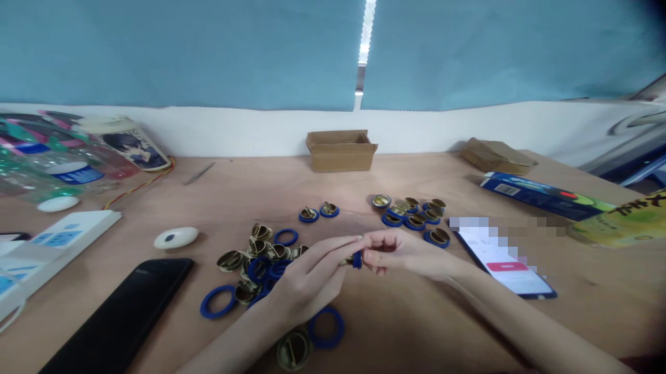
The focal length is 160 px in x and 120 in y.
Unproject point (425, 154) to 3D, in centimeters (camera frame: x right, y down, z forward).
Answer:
(32.4, -15.0, 61.8)

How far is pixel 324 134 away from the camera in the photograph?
0.49 metres

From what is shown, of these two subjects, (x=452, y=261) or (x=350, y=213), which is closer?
(x=452, y=261)

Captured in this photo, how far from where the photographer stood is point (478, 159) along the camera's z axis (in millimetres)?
527

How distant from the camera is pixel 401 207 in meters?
0.33

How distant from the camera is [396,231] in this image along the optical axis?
0.730ft

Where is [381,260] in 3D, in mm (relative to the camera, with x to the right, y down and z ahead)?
(49, 116, 190)

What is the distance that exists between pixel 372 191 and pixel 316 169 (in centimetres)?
18.4

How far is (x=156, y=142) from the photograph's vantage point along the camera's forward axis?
52.4cm

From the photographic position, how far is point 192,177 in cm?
46.8

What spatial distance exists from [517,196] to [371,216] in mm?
376

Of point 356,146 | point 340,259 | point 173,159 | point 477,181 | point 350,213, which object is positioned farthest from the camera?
point 173,159

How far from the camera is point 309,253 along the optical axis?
177mm

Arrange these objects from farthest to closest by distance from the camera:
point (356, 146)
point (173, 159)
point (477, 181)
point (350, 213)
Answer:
1. point (173, 159)
2. point (477, 181)
3. point (356, 146)
4. point (350, 213)

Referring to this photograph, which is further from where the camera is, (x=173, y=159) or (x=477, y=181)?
(x=173, y=159)

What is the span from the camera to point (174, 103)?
1.412 ft

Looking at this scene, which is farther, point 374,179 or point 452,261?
point 374,179

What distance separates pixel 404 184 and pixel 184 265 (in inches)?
19.71

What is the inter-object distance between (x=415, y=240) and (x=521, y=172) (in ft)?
1.78

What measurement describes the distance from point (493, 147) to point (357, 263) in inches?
24.03

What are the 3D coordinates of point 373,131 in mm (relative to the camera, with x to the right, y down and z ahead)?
(121, -257, 592)

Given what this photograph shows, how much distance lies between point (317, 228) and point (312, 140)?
33.1 cm

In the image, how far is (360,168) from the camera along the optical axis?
0.50 meters
